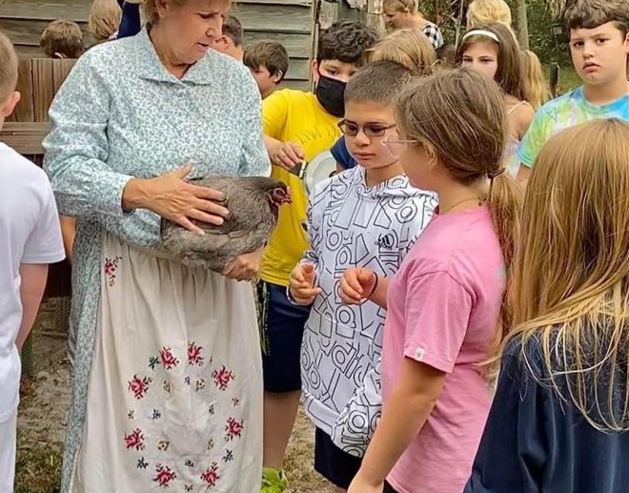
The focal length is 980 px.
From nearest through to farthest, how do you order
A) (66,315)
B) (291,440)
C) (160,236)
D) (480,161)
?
(480,161)
(160,236)
(291,440)
(66,315)

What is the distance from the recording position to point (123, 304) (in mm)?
3094

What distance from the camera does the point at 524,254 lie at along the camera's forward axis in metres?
1.90

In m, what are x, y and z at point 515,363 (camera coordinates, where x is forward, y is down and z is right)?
(1.75, 0.21, 0.36)

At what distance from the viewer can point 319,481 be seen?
14.6 ft

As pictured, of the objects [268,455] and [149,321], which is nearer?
[149,321]

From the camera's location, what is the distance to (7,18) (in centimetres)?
1066

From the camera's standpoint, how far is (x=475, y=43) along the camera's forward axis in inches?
177

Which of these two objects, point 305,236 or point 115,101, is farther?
point 305,236

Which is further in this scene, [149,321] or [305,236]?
[305,236]

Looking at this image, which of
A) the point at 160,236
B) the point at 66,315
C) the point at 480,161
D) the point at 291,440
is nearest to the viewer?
the point at 480,161

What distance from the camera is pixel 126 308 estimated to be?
10.2 feet

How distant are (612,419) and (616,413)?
12 mm

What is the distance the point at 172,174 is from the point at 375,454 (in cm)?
110

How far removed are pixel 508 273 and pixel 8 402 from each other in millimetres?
1389

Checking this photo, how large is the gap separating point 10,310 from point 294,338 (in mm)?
1433

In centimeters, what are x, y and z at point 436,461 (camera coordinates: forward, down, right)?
(241, 53, 30)

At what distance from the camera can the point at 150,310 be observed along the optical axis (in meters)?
3.10

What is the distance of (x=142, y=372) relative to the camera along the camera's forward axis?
311 centimetres

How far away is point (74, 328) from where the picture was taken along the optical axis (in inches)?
127

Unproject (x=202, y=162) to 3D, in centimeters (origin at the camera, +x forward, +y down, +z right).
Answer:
(313, -27, -35)

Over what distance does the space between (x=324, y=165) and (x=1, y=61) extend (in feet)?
5.23

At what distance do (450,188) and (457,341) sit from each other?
0.40m
